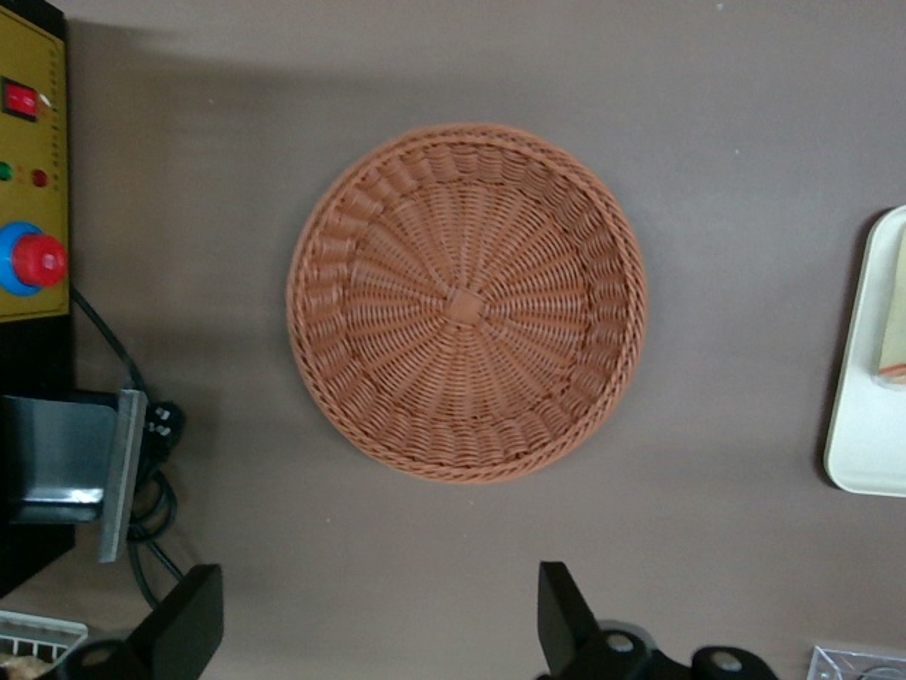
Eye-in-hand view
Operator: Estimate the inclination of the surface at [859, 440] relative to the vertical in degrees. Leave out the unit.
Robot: 90
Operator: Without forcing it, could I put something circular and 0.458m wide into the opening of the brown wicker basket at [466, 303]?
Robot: No
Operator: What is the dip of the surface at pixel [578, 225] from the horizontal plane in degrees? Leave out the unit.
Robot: 51
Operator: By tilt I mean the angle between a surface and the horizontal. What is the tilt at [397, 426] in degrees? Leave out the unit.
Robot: 43
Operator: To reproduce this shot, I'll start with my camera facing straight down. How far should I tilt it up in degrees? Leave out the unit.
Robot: 7
